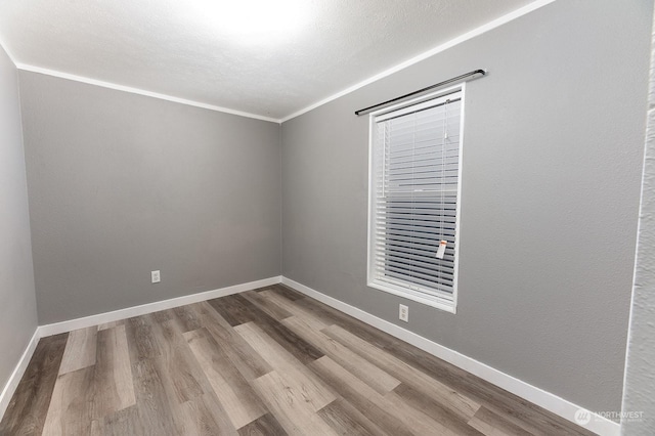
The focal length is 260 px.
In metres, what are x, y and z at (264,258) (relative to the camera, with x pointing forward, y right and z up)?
(3.63, -0.86, -0.56)

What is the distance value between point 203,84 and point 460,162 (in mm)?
2401

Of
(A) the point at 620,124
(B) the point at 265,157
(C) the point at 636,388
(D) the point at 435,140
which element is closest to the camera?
(C) the point at 636,388

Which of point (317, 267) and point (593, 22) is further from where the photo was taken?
point (317, 267)

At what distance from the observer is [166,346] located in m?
2.16

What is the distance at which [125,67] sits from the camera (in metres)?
2.20

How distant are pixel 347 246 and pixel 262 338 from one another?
3.87 ft

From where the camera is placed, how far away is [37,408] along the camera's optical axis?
1.54 m

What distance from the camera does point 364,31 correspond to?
1.75 metres

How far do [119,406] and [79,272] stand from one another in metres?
1.52

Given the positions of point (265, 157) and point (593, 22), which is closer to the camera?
point (593, 22)

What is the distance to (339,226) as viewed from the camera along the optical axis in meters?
2.86

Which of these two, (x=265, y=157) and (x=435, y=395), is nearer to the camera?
(x=435, y=395)

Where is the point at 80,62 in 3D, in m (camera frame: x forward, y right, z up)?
(2.13, -2.00, 1.25)

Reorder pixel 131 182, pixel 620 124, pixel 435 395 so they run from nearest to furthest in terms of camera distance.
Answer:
1. pixel 620 124
2. pixel 435 395
3. pixel 131 182

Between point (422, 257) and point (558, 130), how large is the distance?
3.93 ft

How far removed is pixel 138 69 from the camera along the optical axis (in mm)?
2234

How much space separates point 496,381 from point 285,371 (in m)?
1.41

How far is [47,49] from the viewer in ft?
6.39

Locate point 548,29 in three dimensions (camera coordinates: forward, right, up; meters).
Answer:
(1.47, 1.22, 1.05)

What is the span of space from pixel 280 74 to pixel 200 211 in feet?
5.81

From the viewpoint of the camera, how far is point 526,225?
62.4 inches

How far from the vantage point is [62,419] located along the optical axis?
1469 millimetres
